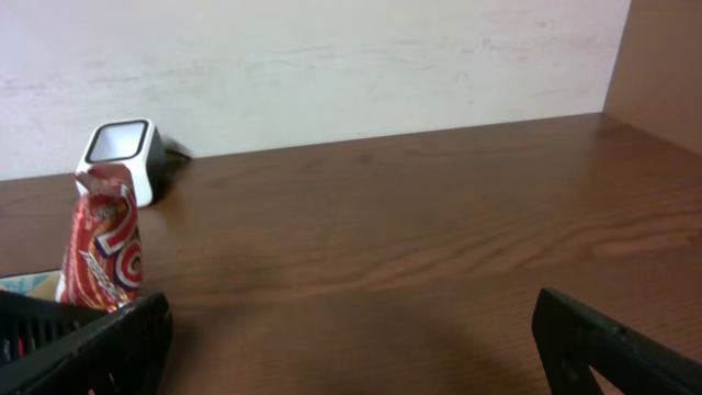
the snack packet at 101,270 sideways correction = left: 5.7 in
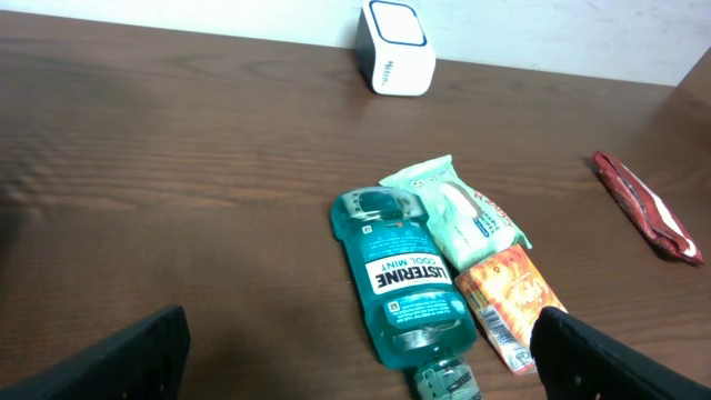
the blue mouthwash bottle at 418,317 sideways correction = right: 1.4 in
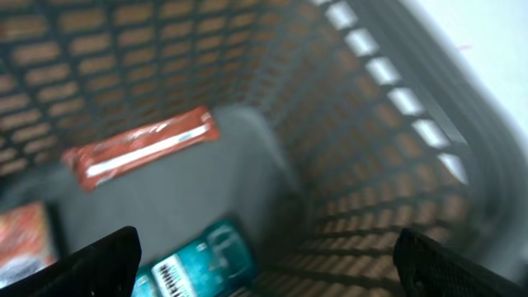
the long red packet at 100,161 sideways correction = left: 7.7 in
